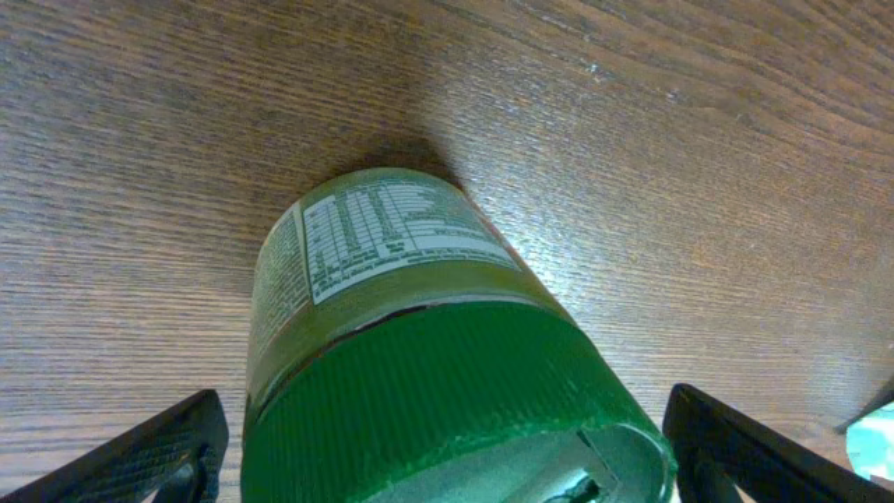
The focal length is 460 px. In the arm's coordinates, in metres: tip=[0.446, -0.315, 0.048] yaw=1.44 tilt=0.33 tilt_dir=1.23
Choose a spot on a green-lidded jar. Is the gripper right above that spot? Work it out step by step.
Green-lidded jar: at (439, 393)
Where the gripper would land: (391, 282)
Error right in the picture: about -0.008 m, after correcting for the viewing angle (in raw pixels, the point is right of the landing spot)
Error up in the picture: about 0.032 m, after correcting for the viewing angle (in raw pixels, the point is below the landing spot)
Picture right, in the arm's axes = (cos(yaw), sin(yaw)) = (cos(1.44), sin(1.44)) = (0.130, 0.991)
Picture up, in the arm's axes = (-sin(yaw), cos(yaw)) = (-0.991, 0.130)
Move = error right * picture right + error up * picture up = -0.008 * (0.130, 0.991) + 0.032 * (-0.991, 0.130) = (-0.033, -0.004) m
Target = tip + move = (0.446, -0.315) + (-0.033, -0.004) = (0.413, -0.319) m
Length of the move = sqrt((-0.033)^2 + (-0.004)^2) = 0.033 m
Lined up (within 0.02 m)? 0.033 >= 0.02, so no
